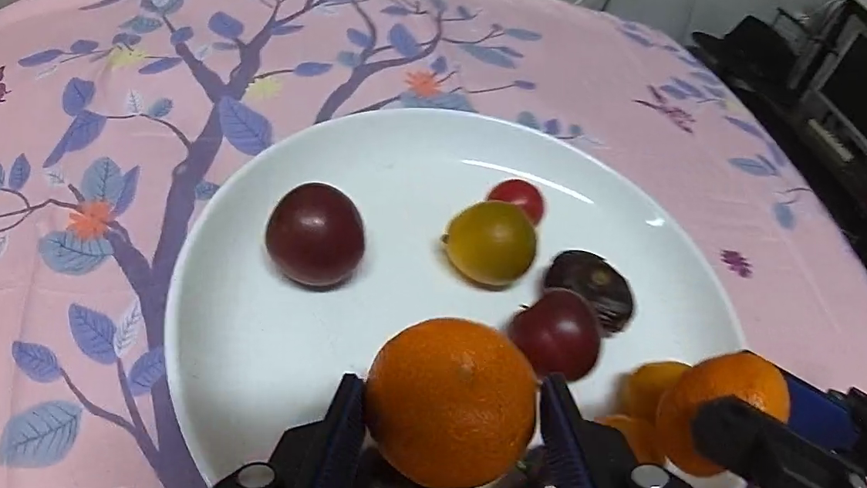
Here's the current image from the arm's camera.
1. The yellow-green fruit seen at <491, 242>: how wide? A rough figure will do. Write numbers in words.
forty millimetres
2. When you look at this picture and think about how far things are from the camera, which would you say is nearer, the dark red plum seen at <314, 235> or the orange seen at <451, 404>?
the orange
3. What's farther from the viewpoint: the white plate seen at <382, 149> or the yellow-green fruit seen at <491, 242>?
the white plate
